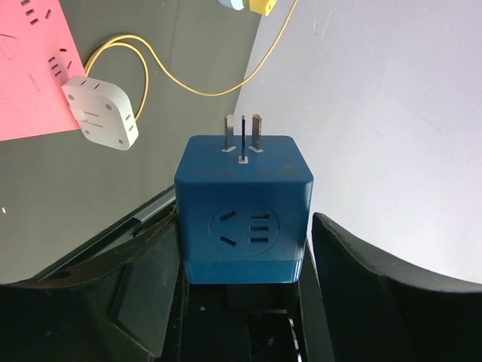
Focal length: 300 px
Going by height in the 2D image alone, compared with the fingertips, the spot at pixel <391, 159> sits higher.
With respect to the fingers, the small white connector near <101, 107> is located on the left.
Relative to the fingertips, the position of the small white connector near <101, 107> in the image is higher.
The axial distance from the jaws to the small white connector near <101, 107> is 12.4 cm.
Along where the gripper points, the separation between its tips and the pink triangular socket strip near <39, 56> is 13.0 cm.
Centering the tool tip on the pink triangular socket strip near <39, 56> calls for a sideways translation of 15.7 cm to the left.
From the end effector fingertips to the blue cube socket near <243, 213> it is 2.5 cm.
